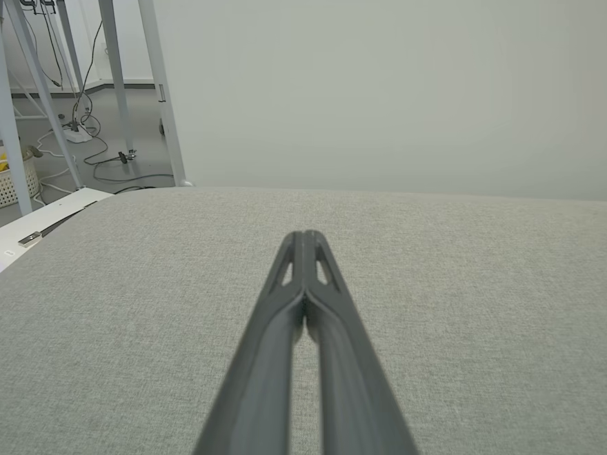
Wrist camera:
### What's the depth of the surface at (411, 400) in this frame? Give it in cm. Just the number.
22.1

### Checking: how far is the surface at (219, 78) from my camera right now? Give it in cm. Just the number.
63.8

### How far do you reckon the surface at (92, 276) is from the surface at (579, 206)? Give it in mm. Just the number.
603

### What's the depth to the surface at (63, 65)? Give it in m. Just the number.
2.261

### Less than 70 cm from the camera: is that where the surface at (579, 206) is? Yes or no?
yes

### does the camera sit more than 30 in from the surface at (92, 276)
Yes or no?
no

